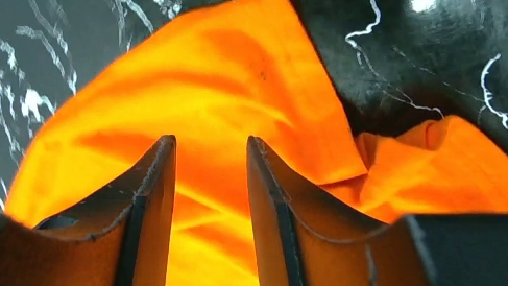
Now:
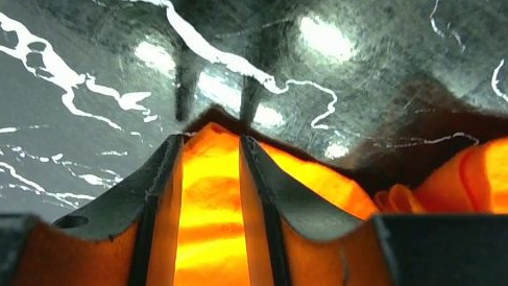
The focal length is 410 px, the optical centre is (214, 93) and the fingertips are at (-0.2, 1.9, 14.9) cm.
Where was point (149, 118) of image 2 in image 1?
out of view
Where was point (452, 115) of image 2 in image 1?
[442, 87]
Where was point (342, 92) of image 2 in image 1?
[386, 18]
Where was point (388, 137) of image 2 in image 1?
[389, 82]
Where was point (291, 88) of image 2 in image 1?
out of view
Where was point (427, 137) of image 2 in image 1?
[414, 99]
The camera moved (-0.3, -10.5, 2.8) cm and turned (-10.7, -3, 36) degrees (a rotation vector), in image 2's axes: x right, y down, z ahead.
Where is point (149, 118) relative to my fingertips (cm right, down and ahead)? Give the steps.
Match in image 1: out of view, so can't triangulate
Depth ~ 15.3 cm
Right of the camera = (x - centre x) * depth / focal length = (149 - 214) * 15.3 / 410 = -2.4 cm
Down from the camera = (y - centre y) * depth / focal length = (118 - 93) * 15.3 / 410 = 0.9 cm
Offset = (right, down, depth) - fingertips = (-2.4, 0.9, 15.3) - (-0.2, 1.9, 14.9) = (-2.2, -1.0, 0.4) cm
Between the fingers? maybe
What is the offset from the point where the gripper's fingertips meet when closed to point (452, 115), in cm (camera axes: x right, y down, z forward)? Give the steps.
Match in image 1: (442, 87)
Lens distortion: small
Corrected for the turn = (442, 87) rotated by (10.7, 3, -36) degrees = (407, -140)
Parallax in y = -140 - 115 = -255 px
Pixels from centre = -140 - 93 = -233 px
Depth = (focal length * move down - pixels from centre * move ahead) / parallax = (410 * (-10.5) - (-233) * 2.8) / (-255) = (-4305 - (-652.4)) / (-255) = -3652.6 / (-255) = 14.3 cm
Right of the camera = (x - centre x) * depth / focal length = (452 - 214) * 14.3 / 410 = 8.3 cm
Down from the camera = (y - centre y) * depth / focal length = (115 - 93) * 14.3 / 410 = 0.8 cm
Offset = (right, down, depth) - fingertips = (8.3, 0.8, 14.3) - (-0.2, 1.9, 14.9) = (8.5, -1.1, -0.6) cm
Between the fingers? no
